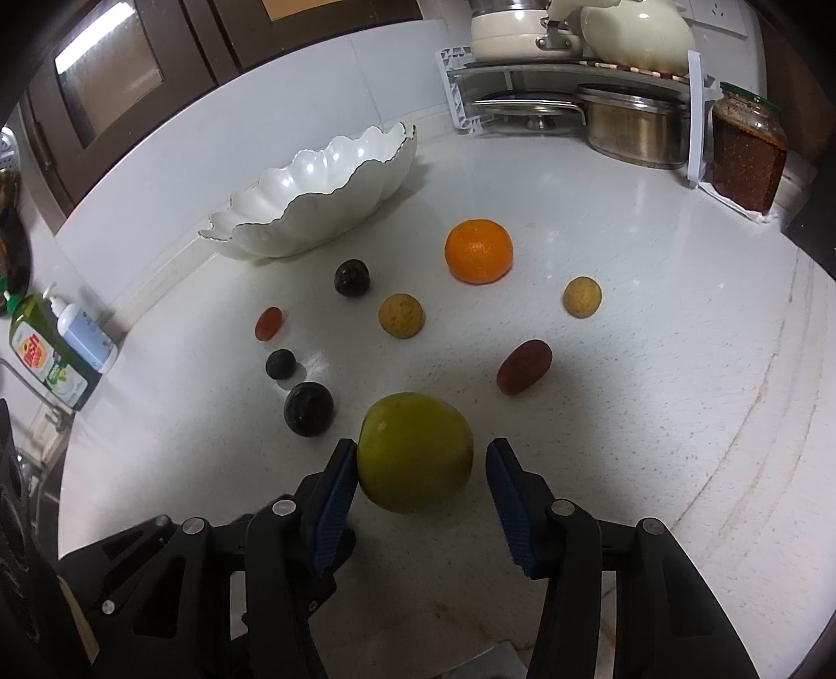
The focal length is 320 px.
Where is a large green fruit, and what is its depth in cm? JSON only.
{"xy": [416, 442], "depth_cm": 10.3}
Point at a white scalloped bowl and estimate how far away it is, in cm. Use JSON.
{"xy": [309, 201], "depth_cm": 22.9}
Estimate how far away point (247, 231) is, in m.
0.236
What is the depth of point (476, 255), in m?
0.186
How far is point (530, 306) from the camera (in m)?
0.183
